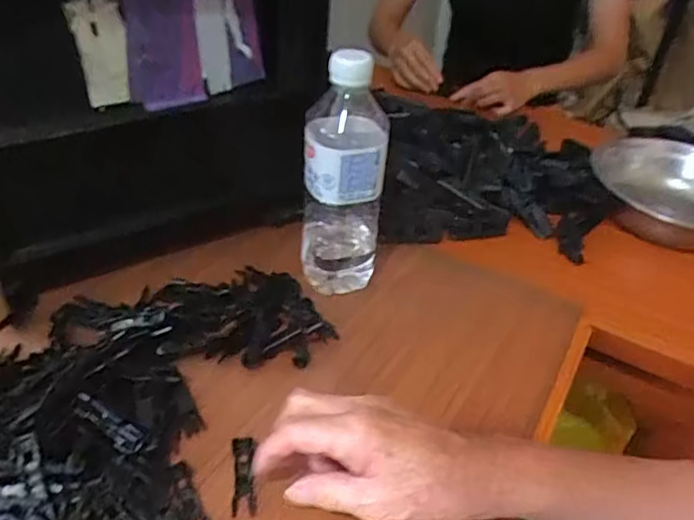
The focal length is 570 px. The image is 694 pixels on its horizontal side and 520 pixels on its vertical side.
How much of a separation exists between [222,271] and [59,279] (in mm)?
139

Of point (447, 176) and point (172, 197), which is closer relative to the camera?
point (172, 197)

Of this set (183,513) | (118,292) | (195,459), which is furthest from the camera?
(118,292)

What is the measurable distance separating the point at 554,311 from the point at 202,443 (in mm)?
344

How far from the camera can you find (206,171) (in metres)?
0.55

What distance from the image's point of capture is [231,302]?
19.68 inches

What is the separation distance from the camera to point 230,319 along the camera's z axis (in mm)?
487

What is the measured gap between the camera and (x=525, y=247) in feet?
2.09

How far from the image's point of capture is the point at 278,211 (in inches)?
23.12

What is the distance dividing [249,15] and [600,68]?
117.0cm

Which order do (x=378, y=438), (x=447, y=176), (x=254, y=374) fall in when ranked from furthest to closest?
1. (x=447, y=176)
2. (x=254, y=374)
3. (x=378, y=438)

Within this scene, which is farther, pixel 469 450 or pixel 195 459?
pixel 195 459

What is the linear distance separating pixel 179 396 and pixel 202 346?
49mm

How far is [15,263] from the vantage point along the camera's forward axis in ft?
1.50

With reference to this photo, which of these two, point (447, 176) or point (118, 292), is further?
point (447, 176)

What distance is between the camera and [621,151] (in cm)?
76.4

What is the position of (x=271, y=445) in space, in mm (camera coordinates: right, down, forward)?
(-44, 110, 338)

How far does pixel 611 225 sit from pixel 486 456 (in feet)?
1.45

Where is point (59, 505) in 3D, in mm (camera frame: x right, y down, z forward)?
(-168, 144, 335)

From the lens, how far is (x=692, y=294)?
607 millimetres

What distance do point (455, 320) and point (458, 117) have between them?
273mm

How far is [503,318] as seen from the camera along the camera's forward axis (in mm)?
535

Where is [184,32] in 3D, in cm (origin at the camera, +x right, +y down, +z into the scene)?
(-12.2, -17.2, 43.2)
